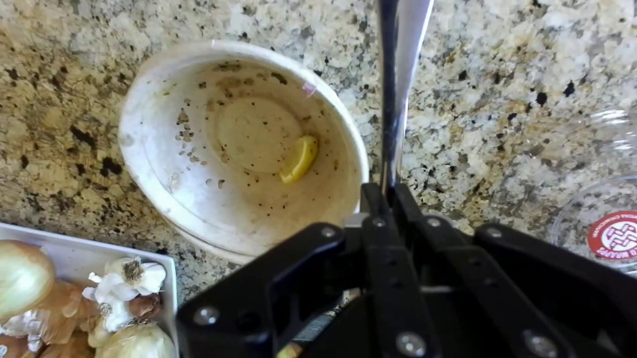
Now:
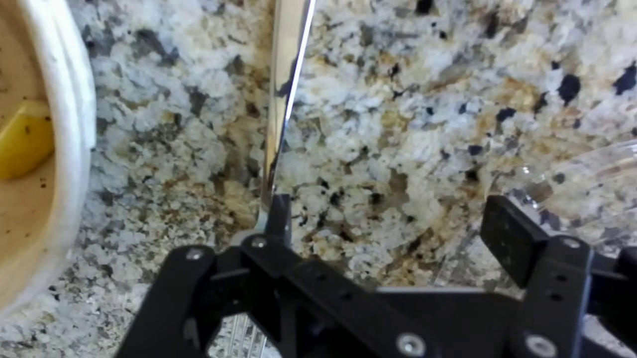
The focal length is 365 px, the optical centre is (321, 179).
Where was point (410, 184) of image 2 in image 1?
[469, 158]
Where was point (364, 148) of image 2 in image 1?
[442, 145]
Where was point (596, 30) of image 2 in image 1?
[549, 70]
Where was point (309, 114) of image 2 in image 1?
[413, 134]
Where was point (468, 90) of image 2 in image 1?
[491, 109]
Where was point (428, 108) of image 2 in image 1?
[472, 121]
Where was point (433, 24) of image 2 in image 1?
[468, 83]
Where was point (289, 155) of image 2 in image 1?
[405, 155]
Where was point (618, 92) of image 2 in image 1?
[566, 95]
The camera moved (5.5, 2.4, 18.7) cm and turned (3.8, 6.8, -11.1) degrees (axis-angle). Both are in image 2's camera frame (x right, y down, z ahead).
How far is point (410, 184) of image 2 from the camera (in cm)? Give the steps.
In image 1: (469, 158)
Lens distortion: small
Without the rotation = (469, 158) rotated by (-3.8, -6.8, 11.1) degrees = (420, 206)
Disparity in y = 206 - 184 = 22 px
Pixels from centre = 206 - 179 = 27 px
Depth = (focal length · move down - pixels from centre · move ahead) / disparity = (365 · 2.4 - 27 · 18.7) / 22 = (876 - 504.9) / 22 = 371.1 / 22 = 16.9 cm
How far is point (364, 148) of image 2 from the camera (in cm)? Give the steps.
In image 1: (442, 145)
Lens distortion: small
Without the rotation = (442, 145) rotated by (-3.8, -6.8, 11.1) degrees = (397, 189)
Disparity in y = 189 - 148 = 41 px
Pixels from centre = 189 - 179 = 10 px
Depth = (focal length · move down - pixels from centre · move ahead) / disparity = (365 · 2.4 - 10 · 18.7) / 41 = (876 - 187) / 41 = 689 / 41 = 16.8 cm
